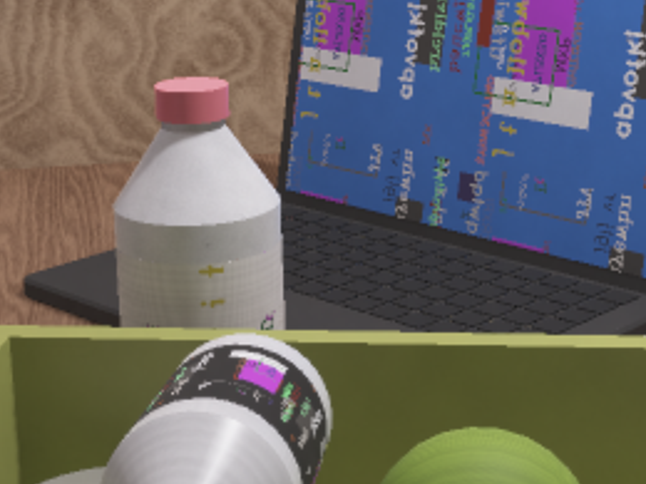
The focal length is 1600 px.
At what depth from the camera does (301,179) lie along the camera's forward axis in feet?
3.341

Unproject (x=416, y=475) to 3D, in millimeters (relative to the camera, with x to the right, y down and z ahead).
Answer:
(30, 74, 511)

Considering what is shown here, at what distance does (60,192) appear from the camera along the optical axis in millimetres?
1113

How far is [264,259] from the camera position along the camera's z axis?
0.654 meters

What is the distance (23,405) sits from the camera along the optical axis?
25.16 inches

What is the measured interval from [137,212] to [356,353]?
0.107 m

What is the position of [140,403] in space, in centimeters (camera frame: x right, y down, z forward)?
(-7.2, 6.3, 63.3)

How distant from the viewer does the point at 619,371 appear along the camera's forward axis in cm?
60.5

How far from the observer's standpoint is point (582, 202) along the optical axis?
870 millimetres

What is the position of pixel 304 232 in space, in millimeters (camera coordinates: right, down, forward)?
(-11, -6, 965)

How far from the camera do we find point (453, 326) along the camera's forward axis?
805 mm

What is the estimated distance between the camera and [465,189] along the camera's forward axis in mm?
926

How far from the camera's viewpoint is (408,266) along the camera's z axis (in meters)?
0.897
